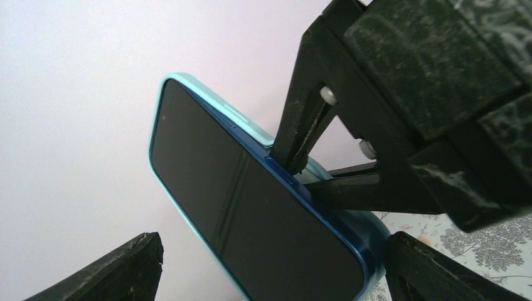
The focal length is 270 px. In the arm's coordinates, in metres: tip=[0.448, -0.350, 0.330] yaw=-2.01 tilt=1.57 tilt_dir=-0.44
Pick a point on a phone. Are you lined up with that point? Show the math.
Phone: pixel (296, 250)
Going straight down, the gripper lands at: (307, 298)
Error right in the image ≈ 0.003 m
Error up in the image ≈ 0.011 m
Image right, in the arm's axes = (cos(yaw), sin(yaw)) = (cos(-2.01), sin(-2.01)) = (-0.425, -0.905)
Image up, in the arm's axes = (-sin(yaw), cos(yaw)) = (0.905, -0.425)
Move = error right × image right + error up × image up = 0.003 × (-0.425, -0.905) + 0.011 × (0.905, -0.425) = (0.009, -0.007) m
Goal = tip + move = (0.448, -0.350) + (0.009, -0.007) = (0.457, -0.357) m
Length of the move = √(0.009² + (-0.007)²) = 0.011 m
Lined up (within 0.02 m)? 0.011 < 0.02, so yes
